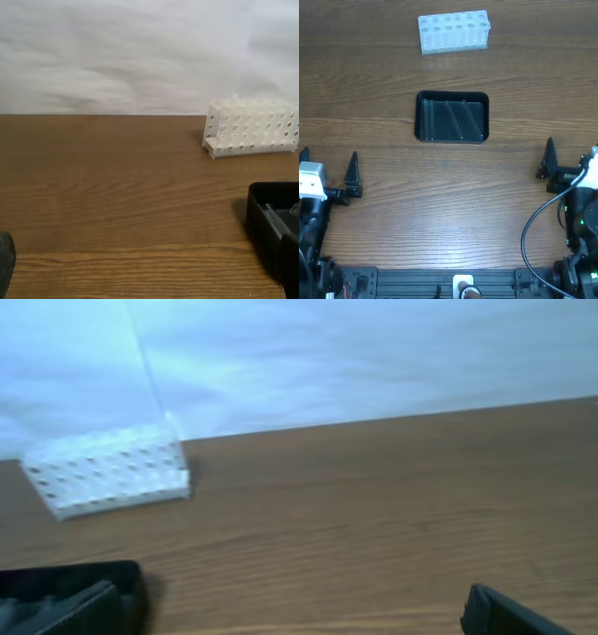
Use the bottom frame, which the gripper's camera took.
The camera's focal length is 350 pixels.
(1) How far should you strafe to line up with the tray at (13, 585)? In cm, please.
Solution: left: 28.4 cm
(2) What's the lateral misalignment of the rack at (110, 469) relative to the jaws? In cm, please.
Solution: left: 24.6 cm
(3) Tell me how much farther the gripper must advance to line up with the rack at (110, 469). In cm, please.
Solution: ~29.7 cm
